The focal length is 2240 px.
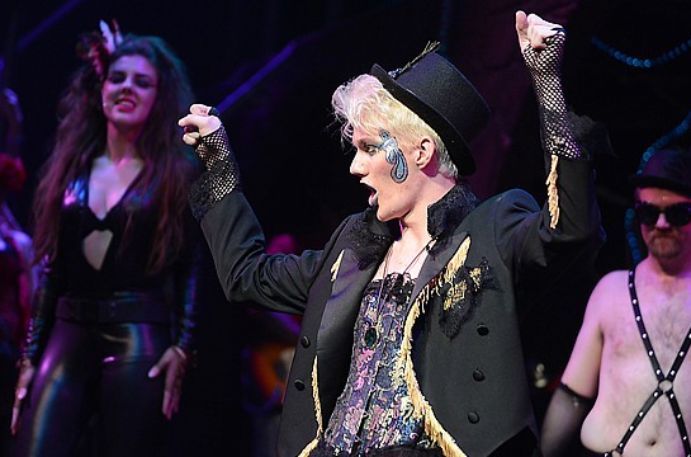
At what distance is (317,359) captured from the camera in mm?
5854

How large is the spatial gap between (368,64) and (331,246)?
491cm

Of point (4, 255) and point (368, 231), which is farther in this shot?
point (4, 255)

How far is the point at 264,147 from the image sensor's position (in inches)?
477

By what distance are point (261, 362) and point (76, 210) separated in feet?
10.5

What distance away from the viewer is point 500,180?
1005 cm

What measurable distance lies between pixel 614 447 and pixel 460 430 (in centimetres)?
324

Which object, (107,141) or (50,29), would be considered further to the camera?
(50,29)

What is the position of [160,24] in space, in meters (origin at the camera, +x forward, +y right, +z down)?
(12.32, -1.02, -1.12)

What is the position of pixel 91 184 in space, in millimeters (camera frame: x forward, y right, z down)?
(9160, -1037, -179)

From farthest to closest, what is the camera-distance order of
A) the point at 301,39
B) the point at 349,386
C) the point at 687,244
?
the point at 301,39
the point at 687,244
the point at 349,386

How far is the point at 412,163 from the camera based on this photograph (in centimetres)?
590

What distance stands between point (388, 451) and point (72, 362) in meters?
3.31

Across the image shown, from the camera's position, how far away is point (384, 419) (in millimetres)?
5617

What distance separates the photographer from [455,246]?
5.74m

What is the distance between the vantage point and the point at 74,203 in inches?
354

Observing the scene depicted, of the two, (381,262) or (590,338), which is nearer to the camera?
(381,262)

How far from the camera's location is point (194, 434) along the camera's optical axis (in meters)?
11.8

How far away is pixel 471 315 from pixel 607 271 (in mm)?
6679

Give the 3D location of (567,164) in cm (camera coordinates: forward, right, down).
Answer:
(510, 51, -15)

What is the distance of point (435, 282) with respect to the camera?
18.7 feet

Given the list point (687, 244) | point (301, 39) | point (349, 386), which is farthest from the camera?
point (301, 39)

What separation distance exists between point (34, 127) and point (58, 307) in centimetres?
345
